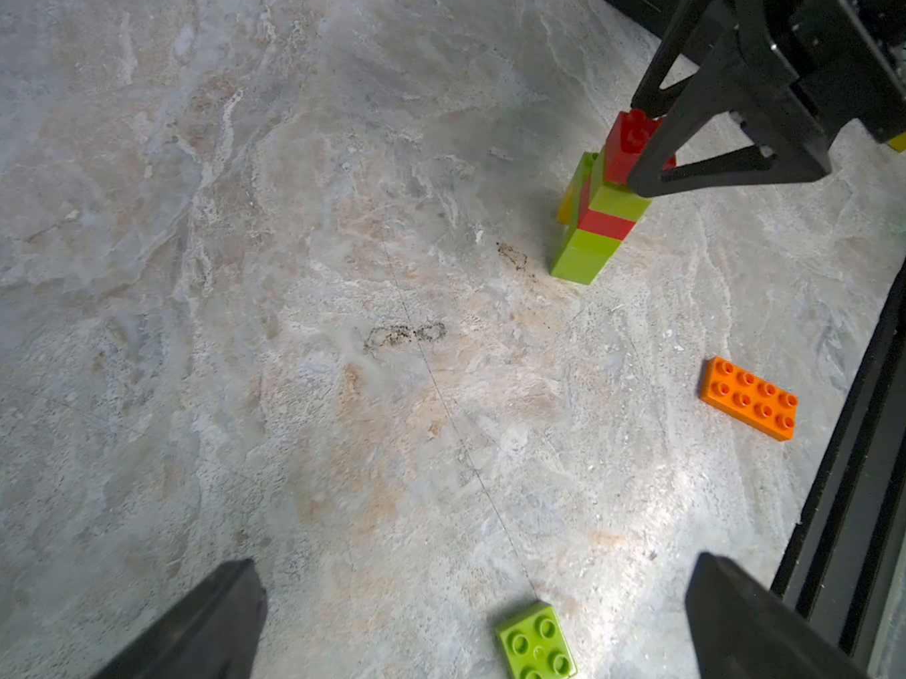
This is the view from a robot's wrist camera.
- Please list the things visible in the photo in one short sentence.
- The photo shows a stack of red, lime and yellow bricks, a separate orange brick, a lime brick, black gripper parts and a mottled stone-like surface.
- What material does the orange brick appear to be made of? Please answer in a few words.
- Moulded plastic.
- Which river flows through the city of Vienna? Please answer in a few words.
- The Danube.
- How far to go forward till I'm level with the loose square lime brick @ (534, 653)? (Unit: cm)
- 7.9 cm or so.
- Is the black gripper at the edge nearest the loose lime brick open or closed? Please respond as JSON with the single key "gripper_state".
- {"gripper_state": "open"}
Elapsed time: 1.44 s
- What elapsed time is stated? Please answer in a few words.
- 1.44 seconds.
